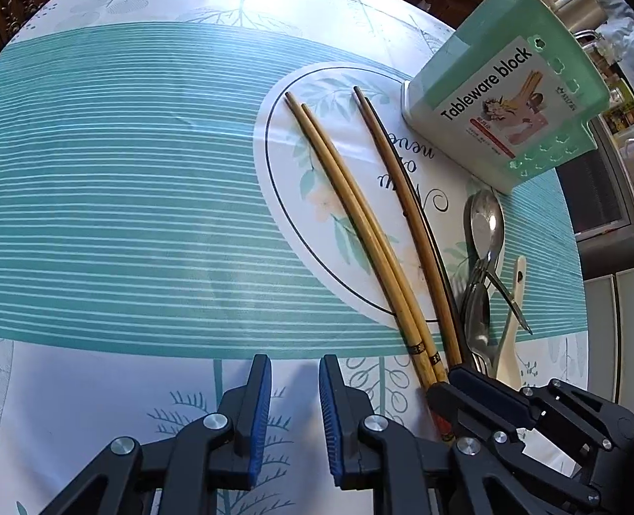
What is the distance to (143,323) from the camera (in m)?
0.11

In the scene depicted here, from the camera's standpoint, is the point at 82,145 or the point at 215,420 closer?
the point at 215,420

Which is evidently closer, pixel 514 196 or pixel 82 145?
pixel 82 145

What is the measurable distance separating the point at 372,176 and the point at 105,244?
5.94 inches

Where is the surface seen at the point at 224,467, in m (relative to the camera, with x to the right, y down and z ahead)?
(-0.022, 0.051, 0.058)

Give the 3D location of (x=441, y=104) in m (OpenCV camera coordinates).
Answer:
(0.089, -0.109, 0.183)

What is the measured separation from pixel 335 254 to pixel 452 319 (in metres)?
0.08

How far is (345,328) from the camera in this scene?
14.7 cm

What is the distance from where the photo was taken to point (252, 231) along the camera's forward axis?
0.14 m

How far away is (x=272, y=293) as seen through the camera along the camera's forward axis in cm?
13.8

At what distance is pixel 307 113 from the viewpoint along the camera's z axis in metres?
0.17

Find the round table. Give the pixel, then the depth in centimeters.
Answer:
(94, 200), 11.6 centimeters

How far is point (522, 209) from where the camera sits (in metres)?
0.25

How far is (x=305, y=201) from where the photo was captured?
0.16 m

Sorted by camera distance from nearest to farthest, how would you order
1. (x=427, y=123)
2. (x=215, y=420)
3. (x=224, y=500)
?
(x=215, y=420), (x=224, y=500), (x=427, y=123)

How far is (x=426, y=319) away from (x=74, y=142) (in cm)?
22.4

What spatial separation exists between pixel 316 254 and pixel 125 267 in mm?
91

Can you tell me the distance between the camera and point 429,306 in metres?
0.17
